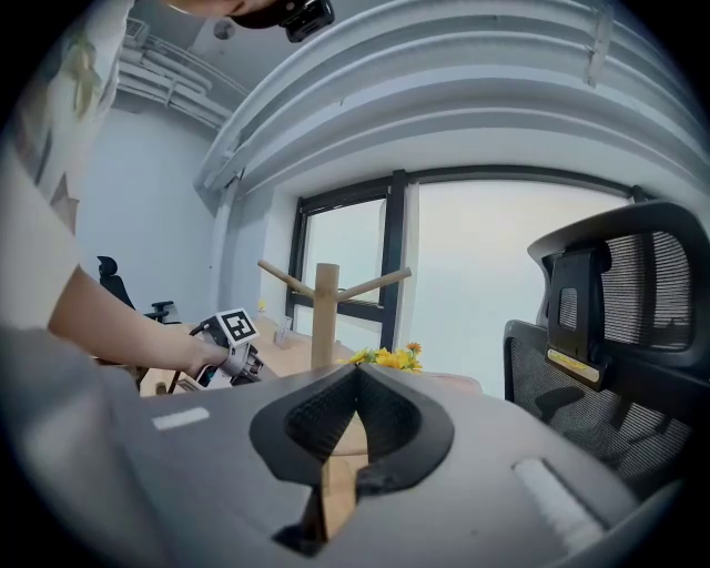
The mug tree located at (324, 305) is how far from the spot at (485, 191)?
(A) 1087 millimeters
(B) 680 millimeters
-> (A) 1087 millimeters
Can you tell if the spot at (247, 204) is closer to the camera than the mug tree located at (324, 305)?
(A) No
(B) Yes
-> (A) No
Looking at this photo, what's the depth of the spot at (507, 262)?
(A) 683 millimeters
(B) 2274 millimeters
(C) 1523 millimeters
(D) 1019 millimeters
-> (A) 683 millimeters
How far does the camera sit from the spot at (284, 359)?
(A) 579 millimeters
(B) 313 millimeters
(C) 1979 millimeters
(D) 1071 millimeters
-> (A) 579 millimeters
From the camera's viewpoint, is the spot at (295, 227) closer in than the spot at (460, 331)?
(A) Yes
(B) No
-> (B) No
